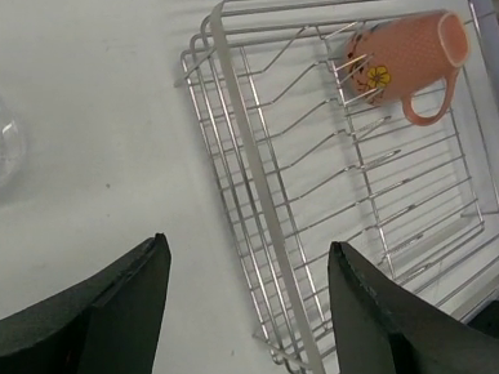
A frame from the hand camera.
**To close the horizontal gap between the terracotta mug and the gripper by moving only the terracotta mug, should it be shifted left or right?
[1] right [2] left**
2

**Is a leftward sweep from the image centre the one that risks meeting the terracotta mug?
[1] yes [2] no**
2

